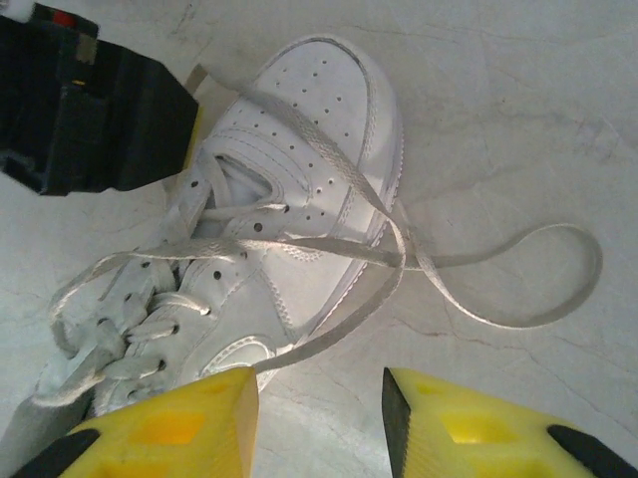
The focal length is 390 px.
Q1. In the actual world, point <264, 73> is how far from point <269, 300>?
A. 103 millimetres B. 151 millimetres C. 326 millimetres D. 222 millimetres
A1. A

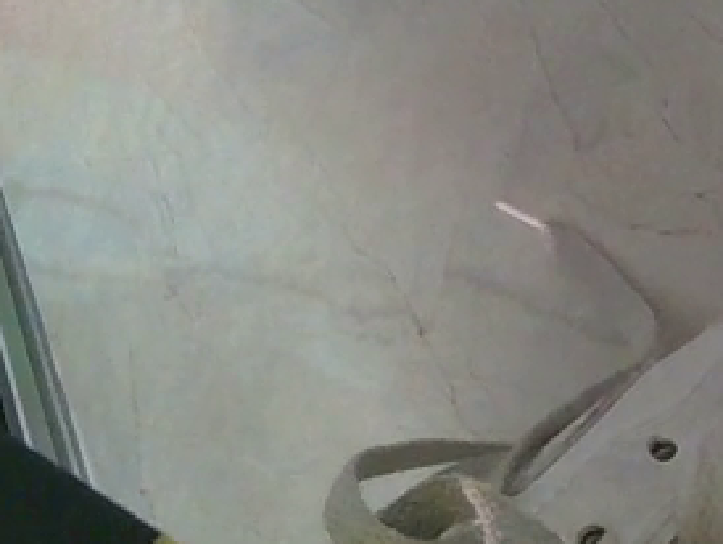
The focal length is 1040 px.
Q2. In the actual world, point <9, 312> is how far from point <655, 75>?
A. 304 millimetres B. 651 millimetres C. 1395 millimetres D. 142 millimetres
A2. A

